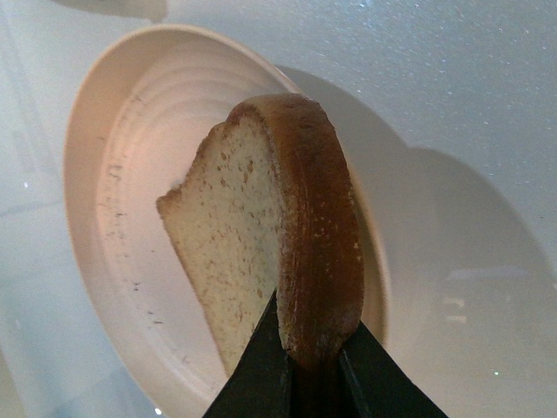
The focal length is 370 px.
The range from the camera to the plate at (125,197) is 24 centimetres.
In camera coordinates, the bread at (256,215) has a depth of 12 centimetres.
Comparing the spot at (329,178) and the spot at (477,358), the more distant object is the spot at (477,358).
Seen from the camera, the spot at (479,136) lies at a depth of 13 centimetres.
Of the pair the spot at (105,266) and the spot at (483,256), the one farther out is the spot at (105,266).
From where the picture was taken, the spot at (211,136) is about 15 centimetres away.
